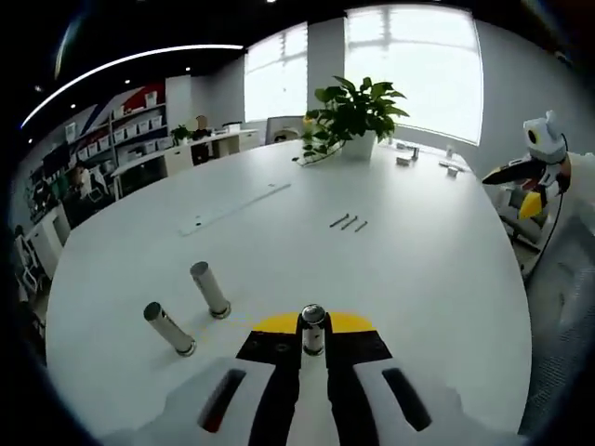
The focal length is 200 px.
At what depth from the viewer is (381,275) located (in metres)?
0.233

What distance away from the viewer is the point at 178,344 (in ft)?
0.413

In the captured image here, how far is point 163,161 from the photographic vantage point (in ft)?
6.609

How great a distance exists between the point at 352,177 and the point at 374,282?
400mm

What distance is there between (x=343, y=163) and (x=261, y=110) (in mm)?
3433

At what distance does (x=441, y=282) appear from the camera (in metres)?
0.211

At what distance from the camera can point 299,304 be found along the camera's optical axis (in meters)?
0.200

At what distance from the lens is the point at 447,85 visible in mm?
1369

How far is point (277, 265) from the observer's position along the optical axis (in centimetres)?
25.2

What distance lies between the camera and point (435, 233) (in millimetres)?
308

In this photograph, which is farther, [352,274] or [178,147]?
[178,147]

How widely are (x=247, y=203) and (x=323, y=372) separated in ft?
1.184

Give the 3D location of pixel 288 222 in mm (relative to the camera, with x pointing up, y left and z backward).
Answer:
(7, 38, -343)

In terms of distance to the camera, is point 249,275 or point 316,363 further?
point 249,275

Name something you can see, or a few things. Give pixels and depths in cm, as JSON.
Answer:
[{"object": "potted plant", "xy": [354, 111], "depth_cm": 63.6}]

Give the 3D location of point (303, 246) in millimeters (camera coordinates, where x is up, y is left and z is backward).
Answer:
(-29, 10, -285)

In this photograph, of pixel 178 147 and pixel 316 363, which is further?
pixel 178 147

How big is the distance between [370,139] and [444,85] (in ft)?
6.297
